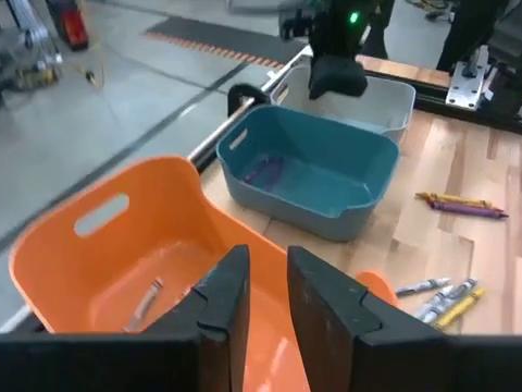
Q1. If someone slid the purple crayon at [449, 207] farther out on the gripper's same side, would it move left or right as seen by the camera?
A1. right

Q2. With pixel columns counted from the left edge, is the purple crayon's column minus the centre column positive or negative?
A2. positive

